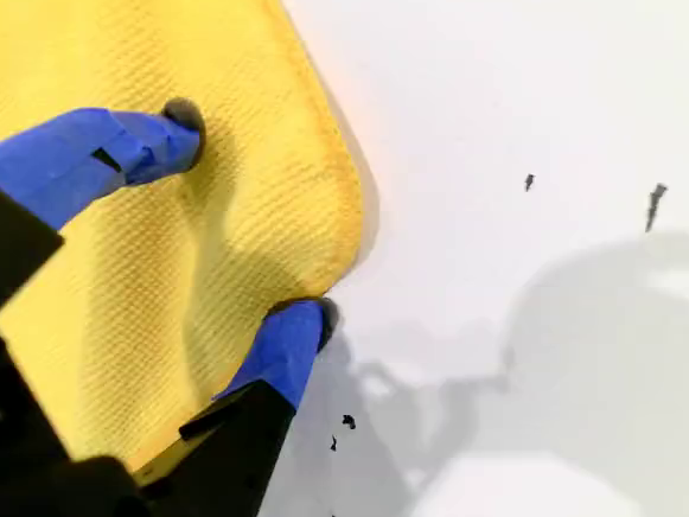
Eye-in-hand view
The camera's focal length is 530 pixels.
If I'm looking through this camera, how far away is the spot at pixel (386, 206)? approximately 5.3 in
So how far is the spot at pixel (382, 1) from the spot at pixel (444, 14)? approximately 0.6 in
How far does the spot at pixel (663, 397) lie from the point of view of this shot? approximately 4.4 in
